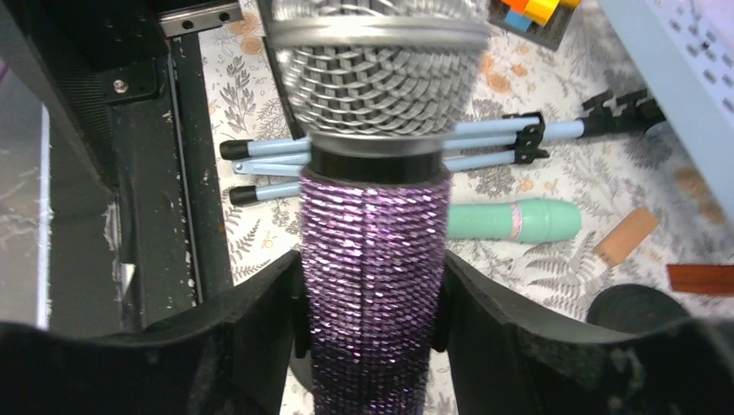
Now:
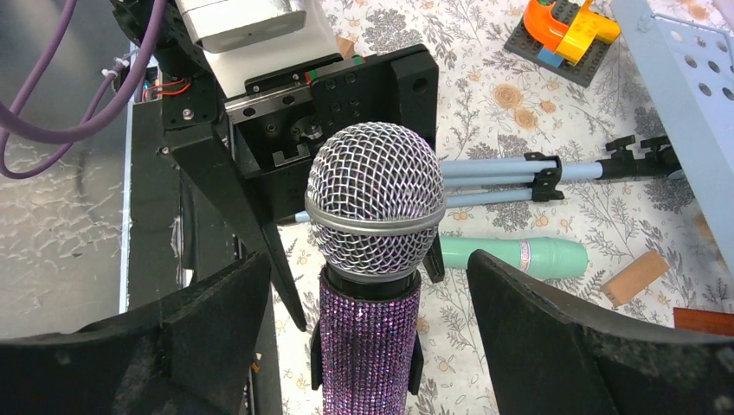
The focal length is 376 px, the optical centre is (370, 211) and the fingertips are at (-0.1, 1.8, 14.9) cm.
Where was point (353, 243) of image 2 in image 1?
[362, 69]
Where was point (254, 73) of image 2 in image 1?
out of view
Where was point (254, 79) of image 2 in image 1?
out of view
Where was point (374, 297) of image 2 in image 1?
[391, 180]
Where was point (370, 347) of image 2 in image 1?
[392, 263]
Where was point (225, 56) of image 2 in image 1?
out of view
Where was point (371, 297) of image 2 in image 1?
[387, 180]
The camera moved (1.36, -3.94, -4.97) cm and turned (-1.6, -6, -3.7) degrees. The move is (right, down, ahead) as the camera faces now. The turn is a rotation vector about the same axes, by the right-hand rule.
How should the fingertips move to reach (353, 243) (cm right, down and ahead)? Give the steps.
Same point in image 1: (362, 69)
Lens distortion: small
Without the rotation = (362, 69) rotated by (1.6, 6, 3.7) degrees = (411, 57)
Disparity in y = 57 − 243 = -186 px
Pixels from centre = 57 − 211 = -154 px
Depth = (focal length × move down − pixels from centre × move ahead) / disparity = (376 × (-3.94) − (-154) × (-4.97)) / (-186) = (-1481.44 − 765.38) / (-186) = -2246.82 / (-186) = 12.1 cm
Right of the camera = (x − centre x) × depth / focal length = (353 − 370) × 12.1 / 376 = -0.5 cm
Down from the camera = (y − centre y) × depth / focal length = (243 − 211) × 12.1 / 376 = 1.0 cm
From the fingertips = (right, down, depth) − fingertips = (-0.5, 1.0, 12.1) − (-0.1, 1.8, 14.9) = (-0.4, -0.8, -2.8) cm
Between the fingers? no
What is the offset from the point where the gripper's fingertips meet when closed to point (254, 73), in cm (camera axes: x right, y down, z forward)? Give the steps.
Same point in image 1: out of view, so can't triangulate
Depth by eye ≈ 17.7 cm
Right of the camera = (x − centre x) × depth / focal length = (254 − 370) × 17.7 / 376 = -5.5 cm
Down from the camera = (y − centre y) × depth / focal length = (73 − 211) × 17.7 / 376 = -6.5 cm
From the fingertips = (right, down, depth) − fingertips = (-5.5, -6.5, 17.7) − (-0.1, 1.8, 14.9) = (-5.4, -8.3, 2.8) cm
Between the fingers? no
